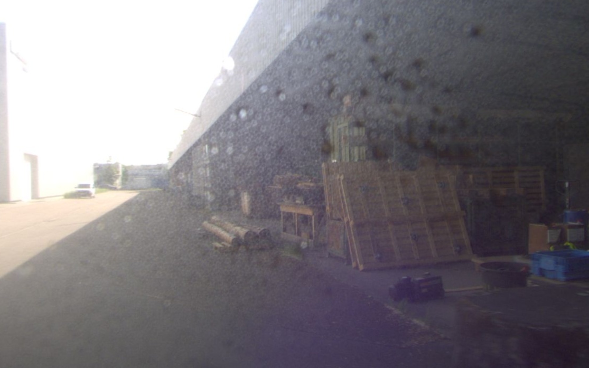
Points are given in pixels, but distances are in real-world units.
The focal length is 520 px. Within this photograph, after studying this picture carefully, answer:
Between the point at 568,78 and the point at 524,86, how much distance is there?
5.83 feet

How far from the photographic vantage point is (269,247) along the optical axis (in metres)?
10.8

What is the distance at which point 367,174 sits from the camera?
27.5 feet

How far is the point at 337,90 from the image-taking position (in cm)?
2250

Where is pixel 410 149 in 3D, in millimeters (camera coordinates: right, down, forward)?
(2554, -726, 11508)

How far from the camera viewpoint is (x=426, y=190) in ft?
28.6

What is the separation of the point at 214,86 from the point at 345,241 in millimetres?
15324

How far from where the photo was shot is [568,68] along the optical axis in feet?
54.8

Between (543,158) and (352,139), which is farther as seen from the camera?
(543,158)

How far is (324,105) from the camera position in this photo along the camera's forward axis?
2610cm

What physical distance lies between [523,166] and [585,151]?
135 cm

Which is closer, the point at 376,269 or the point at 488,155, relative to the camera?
the point at 376,269

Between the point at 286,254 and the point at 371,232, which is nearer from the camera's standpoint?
the point at 371,232

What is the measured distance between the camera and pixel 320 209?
37.3 ft

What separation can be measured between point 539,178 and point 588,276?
895cm

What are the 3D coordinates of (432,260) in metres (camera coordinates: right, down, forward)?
(2.16, 1.15, 8.12)

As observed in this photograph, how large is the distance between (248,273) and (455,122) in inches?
231

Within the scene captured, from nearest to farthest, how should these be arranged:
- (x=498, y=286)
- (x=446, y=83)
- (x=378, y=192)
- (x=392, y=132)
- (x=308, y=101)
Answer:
(x=498, y=286), (x=378, y=192), (x=392, y=132), (x=446, y=83), (x=308, y=101)

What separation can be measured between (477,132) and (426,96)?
34.6 feet

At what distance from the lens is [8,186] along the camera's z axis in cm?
4304

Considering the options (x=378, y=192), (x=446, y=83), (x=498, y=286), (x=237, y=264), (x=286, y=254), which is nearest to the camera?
(x=498, y=286)

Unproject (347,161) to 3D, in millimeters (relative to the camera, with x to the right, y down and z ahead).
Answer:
(1258, -519, 12339)

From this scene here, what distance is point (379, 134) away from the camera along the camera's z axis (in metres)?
11.3
